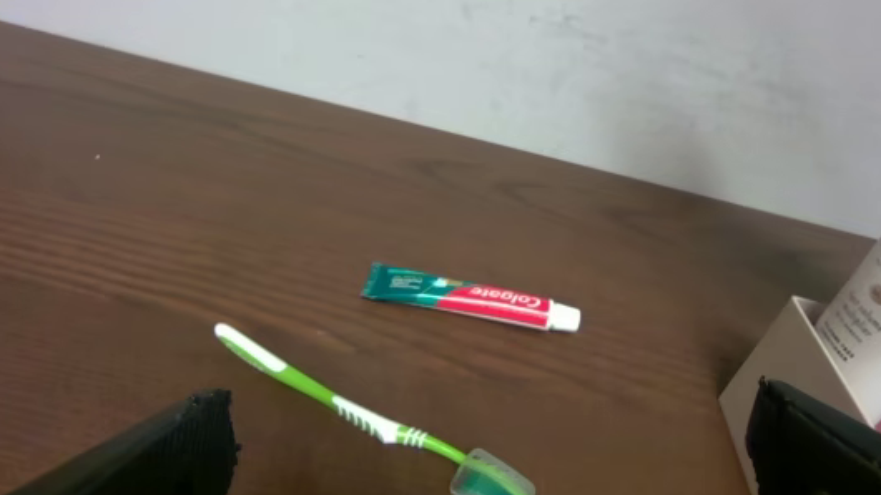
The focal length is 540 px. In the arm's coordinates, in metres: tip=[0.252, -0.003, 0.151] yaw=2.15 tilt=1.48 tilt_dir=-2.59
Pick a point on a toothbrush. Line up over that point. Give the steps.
Toothbrush: pixel (344, 409)
Where the gripper would land: below the image
Error right in the image: about -0.026 m
Error up in the image: about 0.121 m
Image right, in the arm's axes = (cos(yaw), sin(yaw)) = (cos(2.15), sin(2.15)) = (-0.547, 0.837)
Image up, in the arm's axes = (-sin(yaw), cos(yaw)) = (-0.837, -0.547)
Move = error right * image right + error up * image up = -0.026 * (-0.547, 0.837) + 0.121 * (-0.837, -0.547) = (-0.087, -0.088) m
Target = tip + move = (0.252, -0.003) + (-0.087, -0.088) = (0.165, -0.091) m
Distance to move = sqrt((-0.087)^2 + (-0.088)^2) = 0.124 m
Lined up to begin with (within 0.02 m)? 0.124 >= 0.02, so no
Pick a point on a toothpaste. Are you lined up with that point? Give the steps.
Toothpaste: pixel (469, 296)
Where the gripper would land: below the image
Error right in the image: about 0.036 m
Error up in the image: about 0.221 m
Image right, in the arm's axes = (cos(yaw), sin(yaw)) = (cos(2.15), sin(2.15)) = (-0.547, 0.837)
Image up, in the arm's axes = (-sin(yaw), cos(yaw)) = (-0.837, -0.547)
Move = error right * image right + error up * image up = 0.036 * (-0.547, 0.837) + 0.221 * (-0.837, -0.547) = (-0.205, -0.091) m
Target = tip + move = (0.252, -0.003) + (-0.205, -0.091) = (0.047, -0.094) m
Distance to move = sqrt((-0.205)^2 + (-0.091)^2) = 0.224 m
Lined up (within 0.02 m)? 0.224 >= 0.02, so no
